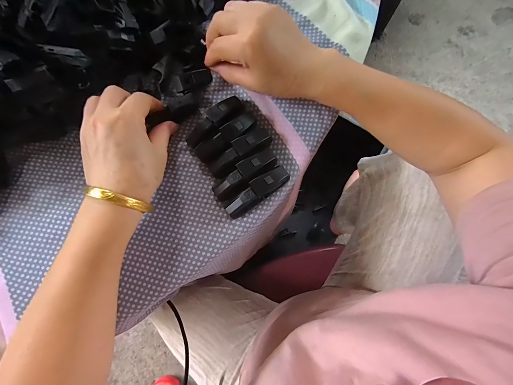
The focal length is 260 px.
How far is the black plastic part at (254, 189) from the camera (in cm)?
26.1
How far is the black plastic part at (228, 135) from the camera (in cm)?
27.0
